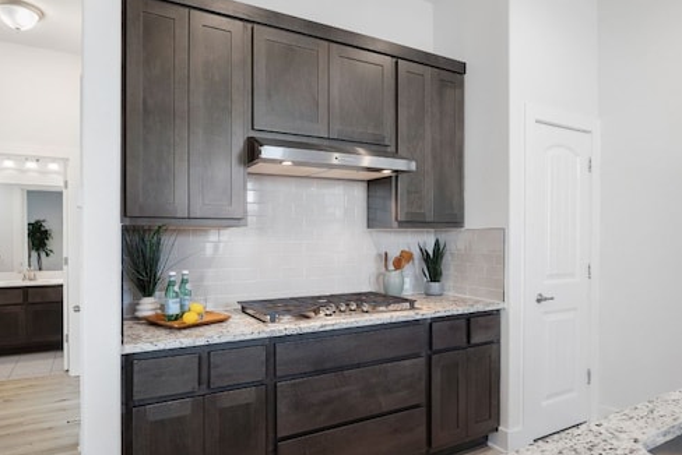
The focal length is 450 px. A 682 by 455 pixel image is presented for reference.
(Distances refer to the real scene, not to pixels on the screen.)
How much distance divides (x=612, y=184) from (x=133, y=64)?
126 inches

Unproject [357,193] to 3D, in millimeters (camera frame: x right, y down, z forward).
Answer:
(111, -239, 3184)

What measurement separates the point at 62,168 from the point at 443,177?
474 cm

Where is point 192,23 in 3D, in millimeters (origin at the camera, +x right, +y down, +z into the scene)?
(-733, -1003, 2228)

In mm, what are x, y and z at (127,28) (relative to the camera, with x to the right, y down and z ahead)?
(-978, -910, 2073)

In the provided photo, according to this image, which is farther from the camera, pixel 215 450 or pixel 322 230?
pixel 322 230

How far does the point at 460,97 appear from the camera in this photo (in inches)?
126

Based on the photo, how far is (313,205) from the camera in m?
3.01

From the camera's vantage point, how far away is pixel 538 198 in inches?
120

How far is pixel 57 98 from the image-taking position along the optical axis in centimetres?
431

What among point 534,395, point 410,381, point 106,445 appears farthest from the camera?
point 534,395

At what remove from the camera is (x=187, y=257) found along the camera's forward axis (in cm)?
258

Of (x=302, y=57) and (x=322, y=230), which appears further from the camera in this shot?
(x=322, y=230)

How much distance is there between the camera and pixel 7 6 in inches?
131

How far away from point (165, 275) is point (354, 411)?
128 cm

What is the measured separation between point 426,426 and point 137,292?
5.94 feet

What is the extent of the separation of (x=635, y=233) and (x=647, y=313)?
1.80 ft

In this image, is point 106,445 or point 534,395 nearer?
point 106,445

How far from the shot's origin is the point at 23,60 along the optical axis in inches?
165

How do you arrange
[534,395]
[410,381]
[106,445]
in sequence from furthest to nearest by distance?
[534,395], [410,381], [106,445]

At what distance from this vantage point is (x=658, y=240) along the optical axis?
9.90ft

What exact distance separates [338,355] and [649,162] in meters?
2.50

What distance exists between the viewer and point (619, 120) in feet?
10.7
